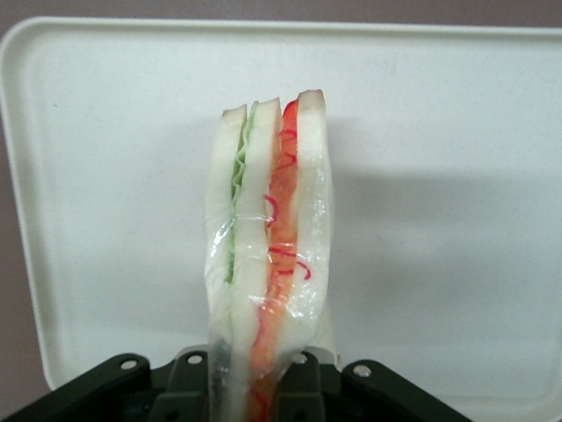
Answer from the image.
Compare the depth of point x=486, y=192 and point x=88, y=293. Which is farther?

It's point x=88, y=293.

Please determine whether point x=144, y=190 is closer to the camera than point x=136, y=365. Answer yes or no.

no

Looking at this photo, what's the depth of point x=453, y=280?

I'd estimate 9.9in.

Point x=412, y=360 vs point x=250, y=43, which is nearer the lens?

It's point x=250, y=43.

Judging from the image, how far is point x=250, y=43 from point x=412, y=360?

The distance is about 9.4in.

